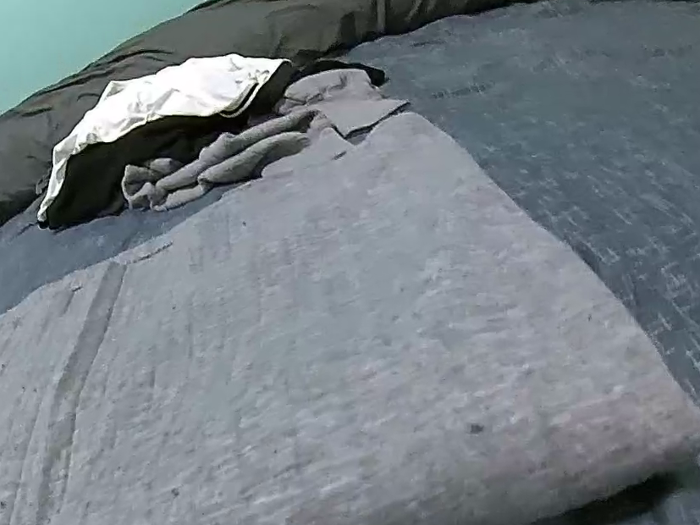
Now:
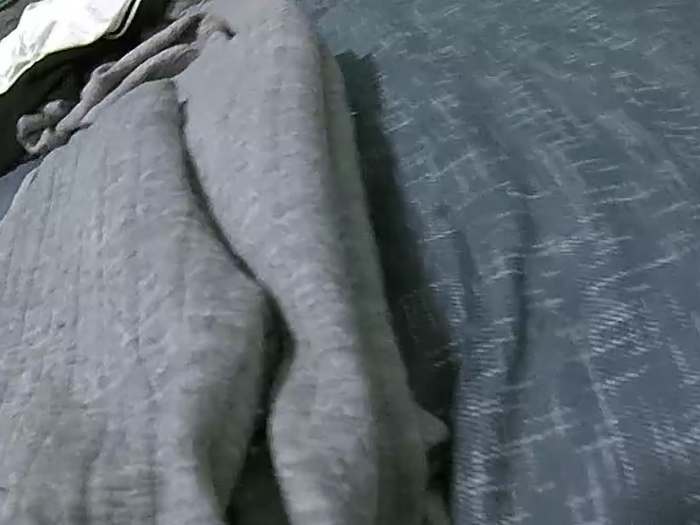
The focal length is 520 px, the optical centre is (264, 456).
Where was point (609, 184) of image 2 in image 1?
[658, 226]
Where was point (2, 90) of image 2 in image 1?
[109, 138]
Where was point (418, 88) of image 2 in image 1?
[525, 176]
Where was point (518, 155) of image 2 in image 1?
[603, 212]
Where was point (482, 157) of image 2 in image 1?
[582, 212]
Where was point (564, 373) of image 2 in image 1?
[662, 304]
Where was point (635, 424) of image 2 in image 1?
out of view
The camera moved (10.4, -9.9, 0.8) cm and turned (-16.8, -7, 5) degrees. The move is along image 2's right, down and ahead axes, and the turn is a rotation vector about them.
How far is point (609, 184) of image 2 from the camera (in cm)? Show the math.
Same point in image 1: (658, 226)
Lens distortion: too large to triangulate
Depth by eye ≈ 10.8 cm
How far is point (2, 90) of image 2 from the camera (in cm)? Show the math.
Same point in image 1: (109, 138)
Lens distortion: too large to triangulate
Depth by eye ≈ 36.1 cm
